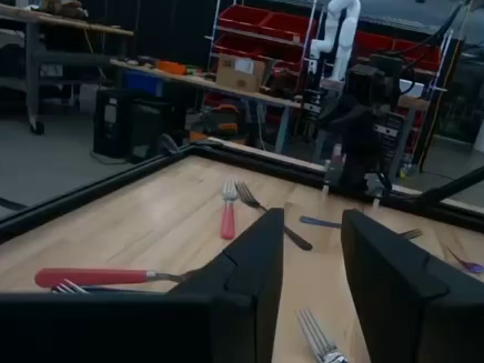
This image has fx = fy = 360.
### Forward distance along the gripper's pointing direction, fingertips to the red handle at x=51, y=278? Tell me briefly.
I'd say 18 centimetres.

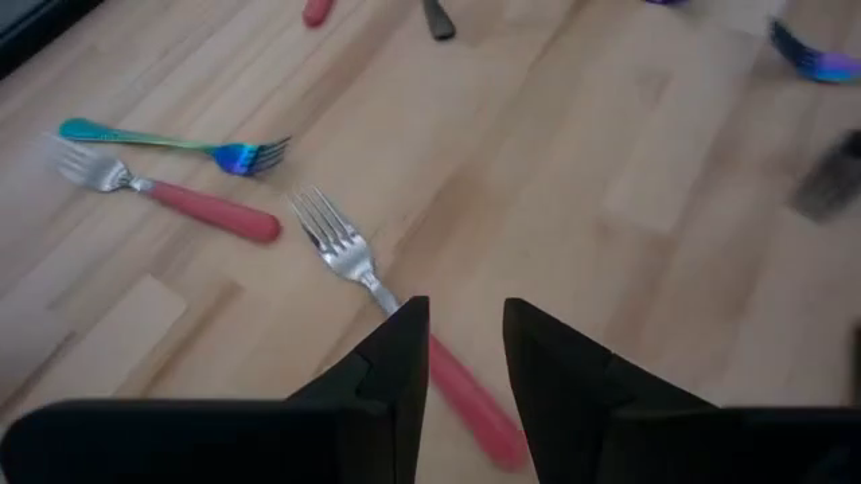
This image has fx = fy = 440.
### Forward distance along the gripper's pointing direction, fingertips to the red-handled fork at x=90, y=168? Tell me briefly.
I'd say 22 centimetres.

